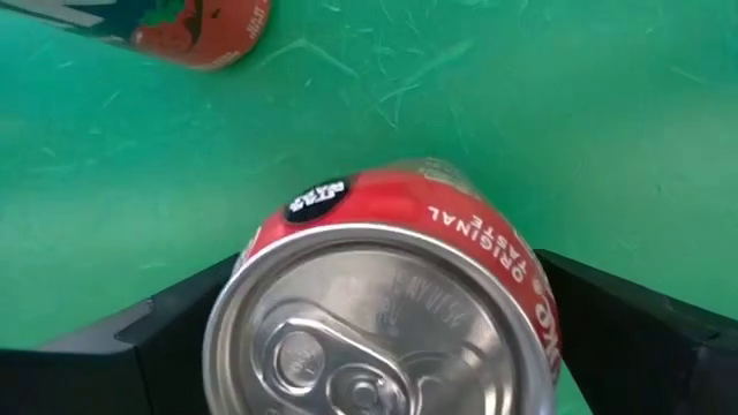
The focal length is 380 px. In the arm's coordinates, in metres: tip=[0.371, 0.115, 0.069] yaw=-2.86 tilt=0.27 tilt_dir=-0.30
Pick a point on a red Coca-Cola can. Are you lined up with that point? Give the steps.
Red Coca-Cola can: at (385, 315)
Going straight down, the gripper lands at: (403, 270)
Error right in the picture ≈ 0.002 m
Error up in the picture ≈ 0.008 m, ignoring height (the point only appears below the landing spot because of the viewpoint)
Picture right, in the arm's axes = (cos(yaw), sin(yaw)) = (cos(-2.86), sin(-2.86)) = (-0.961, -0.278)
Picture up, in the arm's axes = (-sin(yaw), cos(yaw)) = (0.278, -0.961)
Move = error right · picture right + error up · picture up = 0.002 · (-0.961, -0.278) + 0.008 · (0.278, -0.961) = (0.000, -0.008) m
Goal = tip + move = (0.371, 0.115) + (0.000, -0.008) = (0.371, 0.107) m
Distance to move = √(0.000² + (-0.008)²) = 0.008 m
Lined up (within 0.02 m)? 0.008 < 0.02, so yes
